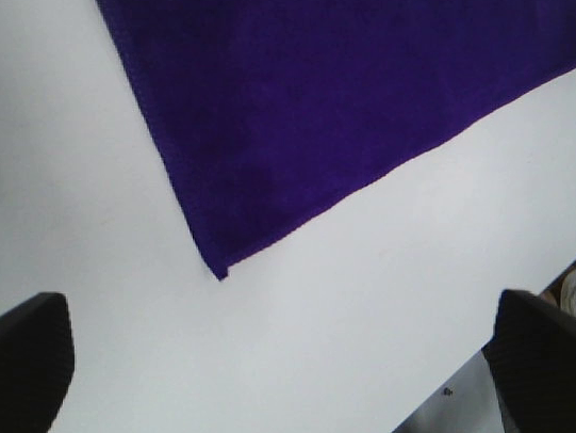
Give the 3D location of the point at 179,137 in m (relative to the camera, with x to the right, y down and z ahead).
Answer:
(-0.041, -0.030, 0.198)

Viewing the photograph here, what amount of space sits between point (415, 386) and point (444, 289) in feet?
0.18

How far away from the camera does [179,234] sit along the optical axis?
202 millimetres

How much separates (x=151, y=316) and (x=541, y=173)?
278 millimetres

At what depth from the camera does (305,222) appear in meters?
0.23

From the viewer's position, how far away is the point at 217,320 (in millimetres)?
213

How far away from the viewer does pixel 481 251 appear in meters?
0.32

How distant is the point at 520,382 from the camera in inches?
4.42

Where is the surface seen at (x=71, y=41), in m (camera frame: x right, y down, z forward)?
(-0.073, -0.059, 0.175)

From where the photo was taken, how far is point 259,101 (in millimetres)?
216

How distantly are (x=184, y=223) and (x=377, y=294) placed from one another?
0.366 feet

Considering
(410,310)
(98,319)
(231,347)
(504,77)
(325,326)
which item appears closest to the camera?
(98,319)

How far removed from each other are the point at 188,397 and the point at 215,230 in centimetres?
6.5

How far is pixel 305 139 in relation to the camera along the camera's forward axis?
23.1cm

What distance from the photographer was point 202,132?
20.3 cm

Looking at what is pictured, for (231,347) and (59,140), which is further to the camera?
(231,347)

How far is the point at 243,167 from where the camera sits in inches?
8.43

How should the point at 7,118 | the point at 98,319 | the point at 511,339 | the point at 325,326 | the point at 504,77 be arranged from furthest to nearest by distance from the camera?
the point at 504,77
the point at 325,326
the point at 98,319
the point at 7,118
the point at 511,339

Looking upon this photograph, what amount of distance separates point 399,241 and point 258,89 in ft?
0.37

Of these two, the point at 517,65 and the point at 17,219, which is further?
the point at 517,65

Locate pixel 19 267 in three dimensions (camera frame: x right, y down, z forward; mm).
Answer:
(-86, 16, 170)

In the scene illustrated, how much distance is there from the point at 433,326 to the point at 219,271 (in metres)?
0.14

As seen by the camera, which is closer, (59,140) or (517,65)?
(59,140)
